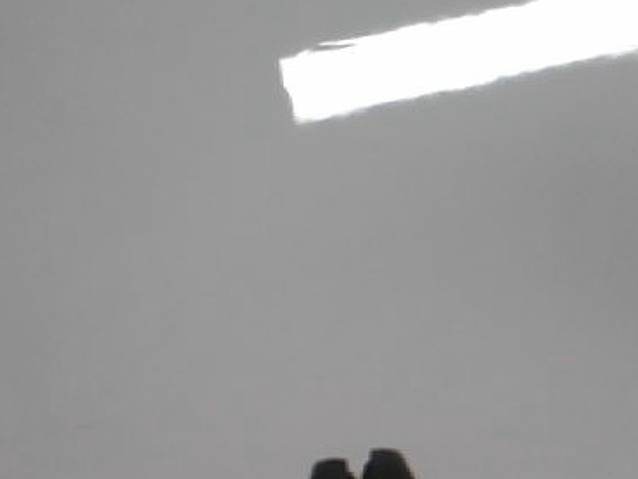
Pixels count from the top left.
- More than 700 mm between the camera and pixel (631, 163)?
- Nope
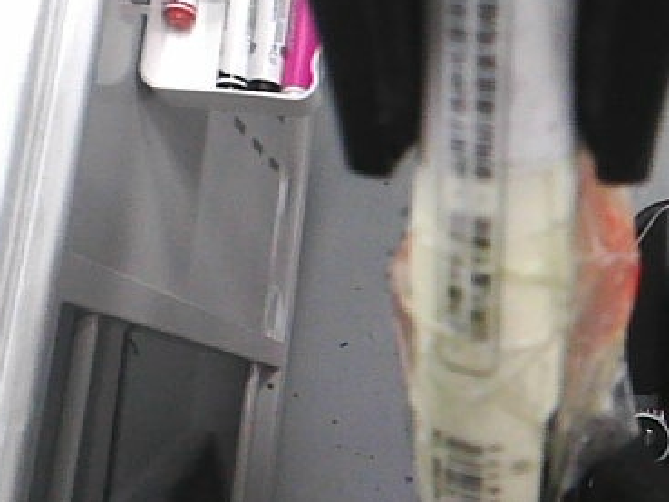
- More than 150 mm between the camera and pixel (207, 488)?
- Nope
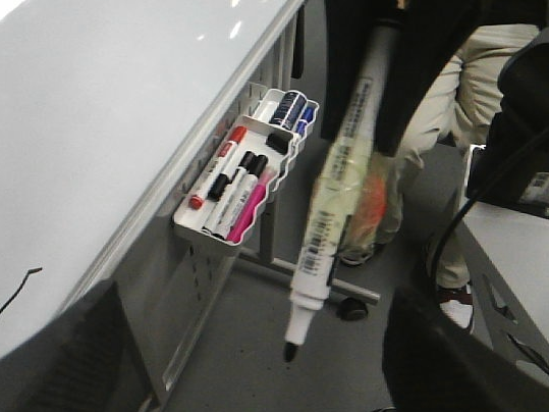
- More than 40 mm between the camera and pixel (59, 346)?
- Yep
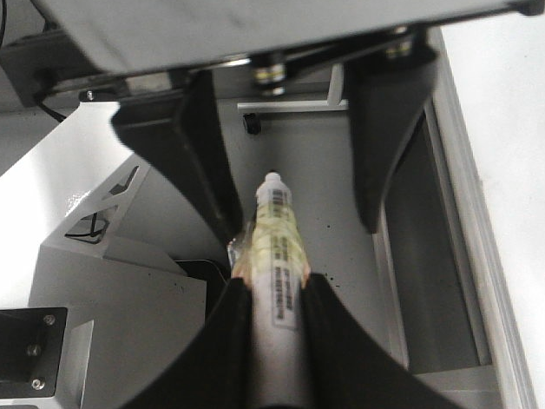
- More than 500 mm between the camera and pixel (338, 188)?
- Yep
